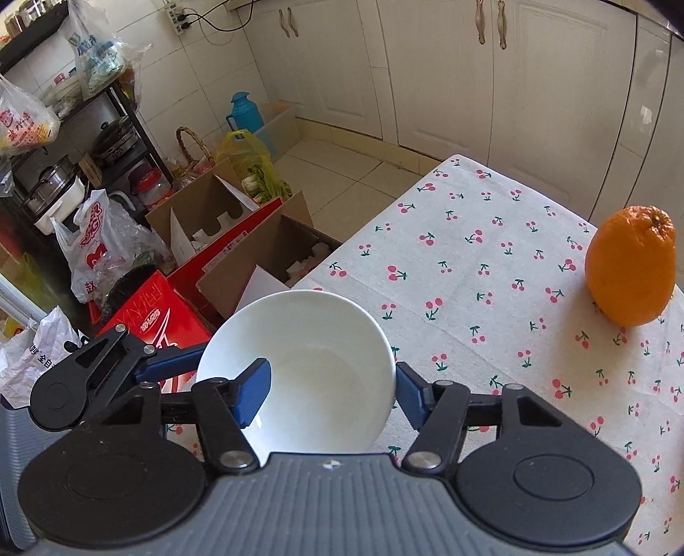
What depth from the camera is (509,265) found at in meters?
0.23

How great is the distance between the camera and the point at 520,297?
0.21 meters

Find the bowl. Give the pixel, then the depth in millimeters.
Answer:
(325, 355), 170 millimeters

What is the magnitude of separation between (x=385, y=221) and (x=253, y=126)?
131.9cm

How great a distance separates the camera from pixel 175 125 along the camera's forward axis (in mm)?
1248

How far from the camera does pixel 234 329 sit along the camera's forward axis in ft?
0.56

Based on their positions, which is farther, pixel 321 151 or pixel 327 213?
pixel 321 151

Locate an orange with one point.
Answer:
(631,265)

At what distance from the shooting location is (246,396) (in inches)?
4.07

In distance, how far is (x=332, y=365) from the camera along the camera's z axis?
16.7cm

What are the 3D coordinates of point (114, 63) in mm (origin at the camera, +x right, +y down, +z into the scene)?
(-661, -700, 602)

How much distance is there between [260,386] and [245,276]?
0.57 m

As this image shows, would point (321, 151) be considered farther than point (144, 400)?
Yes

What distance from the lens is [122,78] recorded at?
0.71 meters

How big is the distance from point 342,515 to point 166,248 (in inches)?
41.79

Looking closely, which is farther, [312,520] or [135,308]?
[135,308]

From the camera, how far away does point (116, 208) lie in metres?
0.83

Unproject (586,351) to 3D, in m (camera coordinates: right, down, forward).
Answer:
(0.186, 0.042, 0.174)

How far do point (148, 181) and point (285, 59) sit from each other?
81.7 cm
